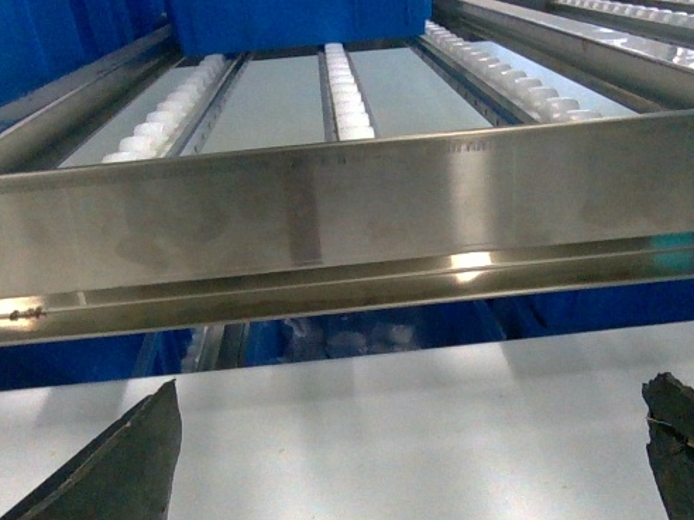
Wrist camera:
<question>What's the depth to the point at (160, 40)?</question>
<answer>729mm</answer>
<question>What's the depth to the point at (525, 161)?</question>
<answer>278mm</answer>
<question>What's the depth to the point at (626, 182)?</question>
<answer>287mm</answer>
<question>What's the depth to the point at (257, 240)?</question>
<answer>290mm</answer>
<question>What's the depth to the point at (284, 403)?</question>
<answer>370mm</answer>
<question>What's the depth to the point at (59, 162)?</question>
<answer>436mm</answer>
